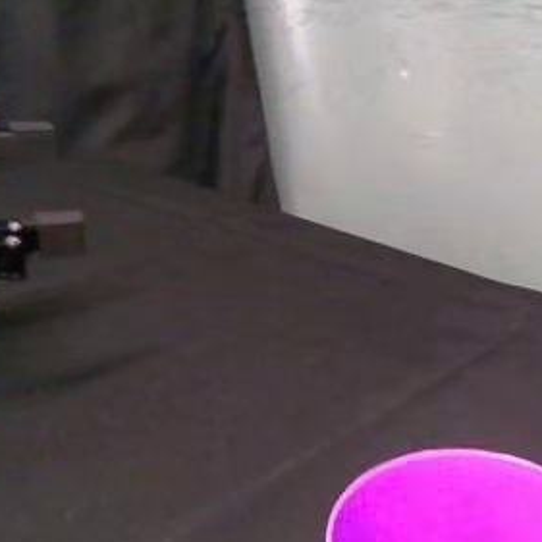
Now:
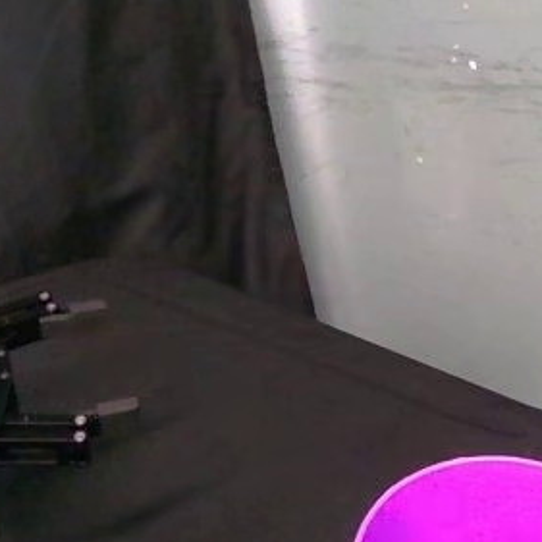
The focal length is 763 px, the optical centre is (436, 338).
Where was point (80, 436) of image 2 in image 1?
[12, 241]
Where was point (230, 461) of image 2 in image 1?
[190, 327]
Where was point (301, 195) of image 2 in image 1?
[278, 118]
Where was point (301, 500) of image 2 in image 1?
[267, 360]
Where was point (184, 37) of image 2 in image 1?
out of view
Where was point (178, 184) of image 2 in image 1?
[147, 88]
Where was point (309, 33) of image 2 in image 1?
out of view
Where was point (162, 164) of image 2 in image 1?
[131, 65]
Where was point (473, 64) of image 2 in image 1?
out of view
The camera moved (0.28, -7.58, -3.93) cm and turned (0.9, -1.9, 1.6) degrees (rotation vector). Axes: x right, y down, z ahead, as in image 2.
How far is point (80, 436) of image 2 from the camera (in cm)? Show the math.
In image 1: (12, 241)
Lens distortion: small
Without the rotation = (12, 241) rotated by (-0.9, 1.9, -1.6) degrees = (43, 266)
Disparity in y = 266 - 436 = -170 px
Pixels from centre = 266 - 338 = -72 px
Depth = (focal length × move down - pixels from centre × move ahead) / disparity = (763 × (-7.58) - (-72) × (-3.93)) / (-170) = (-5783.54 - 282.96) / (-170) = -6066.5 / (-170) = 35.7 cm
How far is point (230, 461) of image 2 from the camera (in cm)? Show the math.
In image 1: (190, 327)
Lens distortion: small
Without the rotation = (190, 327) rotated by (-0.9, 1.9, -1.6) degrees = (218, 345)
Disparity in y = 345 - 461 = -116 px
Pixels from centre = 345 - 338 = 7 px
Depth = (focal length × move down - pixels from centre × move ahead) / disparity = (763 × (-7.58) - 7 × (-3.93)) / (-116) = (-5783.54 - (-27.51)) / (-116) = -5756.03 / (-116) = 49.6 cm
